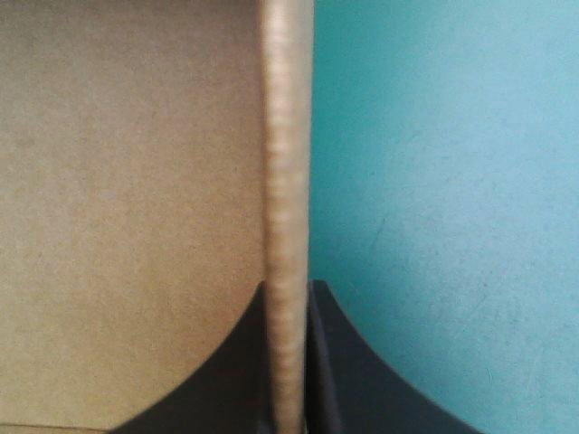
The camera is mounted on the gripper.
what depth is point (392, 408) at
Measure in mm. 66 millimeters
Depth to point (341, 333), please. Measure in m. 0.091 meters
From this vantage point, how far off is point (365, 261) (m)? 0.336 meters
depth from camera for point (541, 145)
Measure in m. 0.323 meters
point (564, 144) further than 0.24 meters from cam yes
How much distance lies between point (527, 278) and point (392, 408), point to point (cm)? 27.7 centimeters
